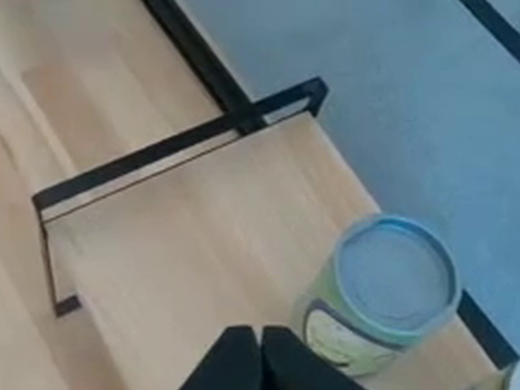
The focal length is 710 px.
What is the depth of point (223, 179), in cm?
44.9
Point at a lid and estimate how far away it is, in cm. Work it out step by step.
Pixel: (392, 266)
Endpoints: (350, 228), (442, 321)
Apparent span = sqrt((442 - 350)**2 + (321 - 228)**2) = 131 px
True span ~ 6.2 cm
Depth = focal length * true span / apparent span = 710 * 6.2 / 131 = 33.6 cm
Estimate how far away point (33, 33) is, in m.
0.682
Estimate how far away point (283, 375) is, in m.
0.085
